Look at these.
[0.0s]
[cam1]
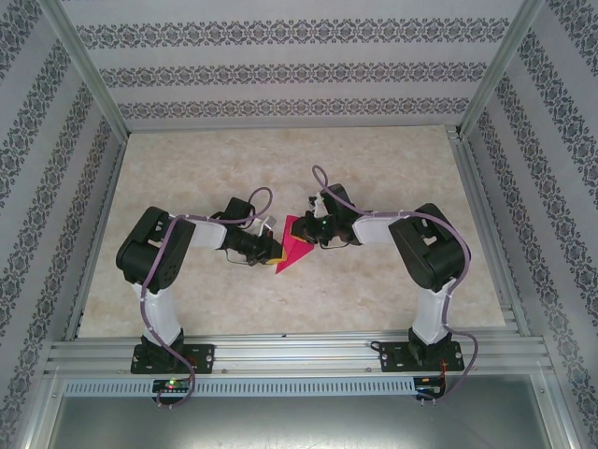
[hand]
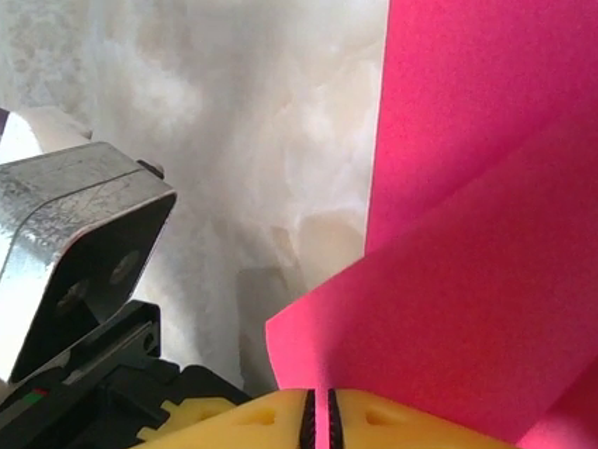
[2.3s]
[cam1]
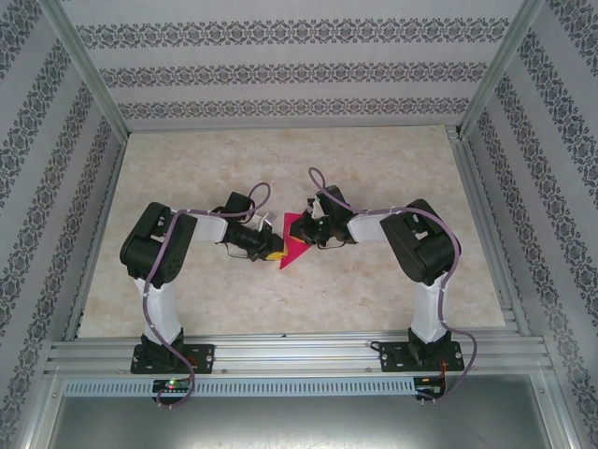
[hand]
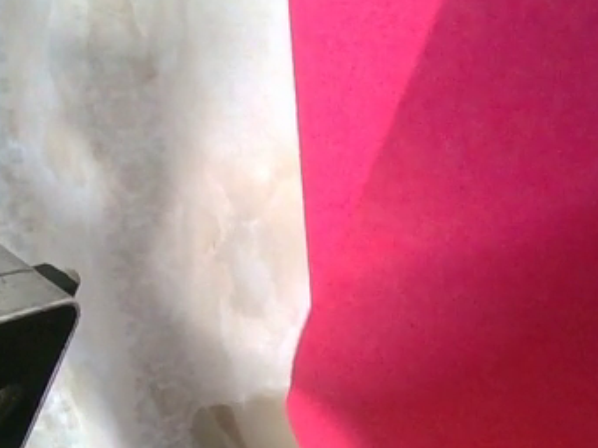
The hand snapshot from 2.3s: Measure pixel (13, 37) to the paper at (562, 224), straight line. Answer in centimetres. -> 19.2
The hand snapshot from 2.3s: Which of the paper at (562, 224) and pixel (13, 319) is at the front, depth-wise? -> paper at (562, 224)
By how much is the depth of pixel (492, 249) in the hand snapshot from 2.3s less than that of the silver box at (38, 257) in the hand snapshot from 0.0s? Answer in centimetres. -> 3.5
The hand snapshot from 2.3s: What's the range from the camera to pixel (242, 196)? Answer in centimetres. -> 11.7
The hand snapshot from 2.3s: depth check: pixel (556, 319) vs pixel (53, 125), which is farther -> pixel (53, 125)
